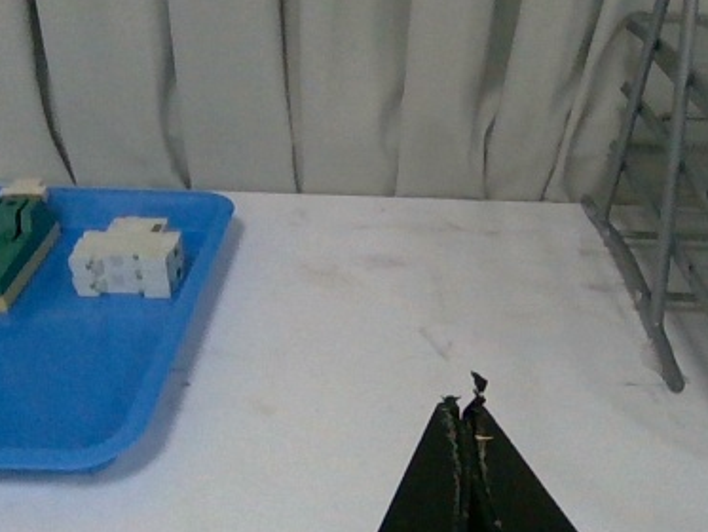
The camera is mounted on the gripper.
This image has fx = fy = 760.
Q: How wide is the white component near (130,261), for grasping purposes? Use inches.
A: 3.3 inches
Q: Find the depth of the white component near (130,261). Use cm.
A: 57.7 centimetres
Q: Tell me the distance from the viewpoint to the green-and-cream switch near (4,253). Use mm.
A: 588 millimetres
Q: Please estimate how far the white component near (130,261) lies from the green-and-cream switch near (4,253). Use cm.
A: 10.3 centimetres
